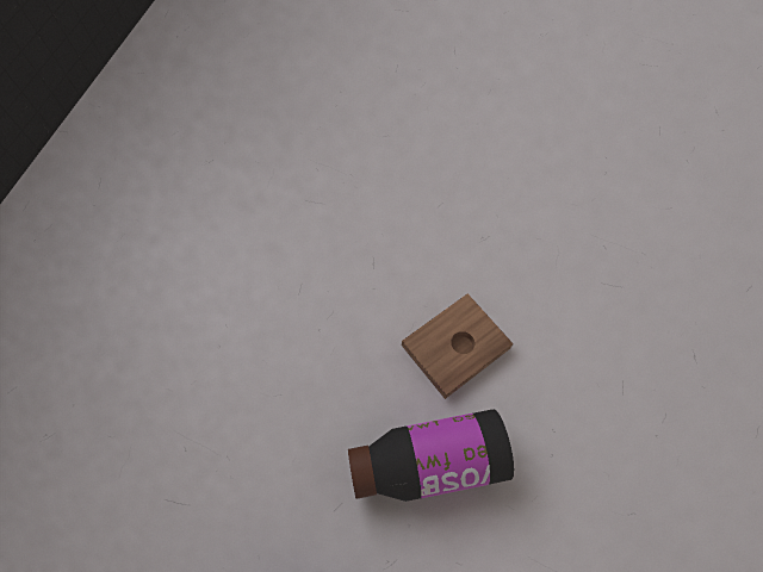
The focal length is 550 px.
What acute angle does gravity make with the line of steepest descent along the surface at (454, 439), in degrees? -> 76
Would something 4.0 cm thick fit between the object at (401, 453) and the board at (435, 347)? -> No
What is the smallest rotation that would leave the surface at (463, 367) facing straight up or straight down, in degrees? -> 0
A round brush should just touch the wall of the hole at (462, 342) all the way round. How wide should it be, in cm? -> 1.7
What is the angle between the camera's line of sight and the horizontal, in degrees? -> 64
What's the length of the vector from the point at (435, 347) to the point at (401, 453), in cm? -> 8.8
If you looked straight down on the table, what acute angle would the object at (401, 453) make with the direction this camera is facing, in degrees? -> 80
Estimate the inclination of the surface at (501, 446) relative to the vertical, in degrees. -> 79
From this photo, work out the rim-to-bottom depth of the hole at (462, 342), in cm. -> 1.0
